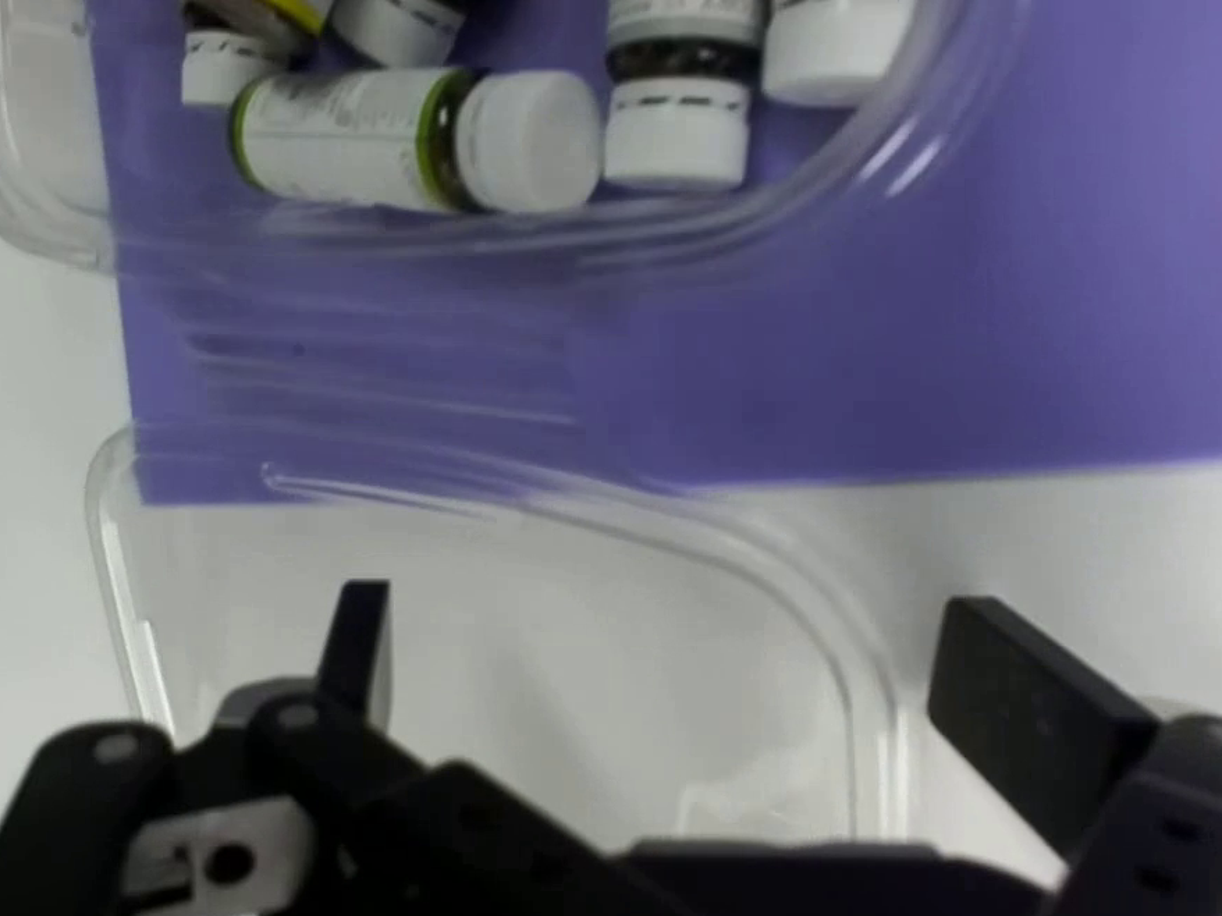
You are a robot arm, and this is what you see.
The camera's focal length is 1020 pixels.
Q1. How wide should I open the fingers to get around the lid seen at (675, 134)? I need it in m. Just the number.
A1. 0.021

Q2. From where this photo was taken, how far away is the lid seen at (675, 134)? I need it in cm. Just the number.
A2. 15.3

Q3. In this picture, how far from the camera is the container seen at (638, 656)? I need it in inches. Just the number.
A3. 7.7

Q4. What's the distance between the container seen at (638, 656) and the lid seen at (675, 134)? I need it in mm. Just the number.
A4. 94

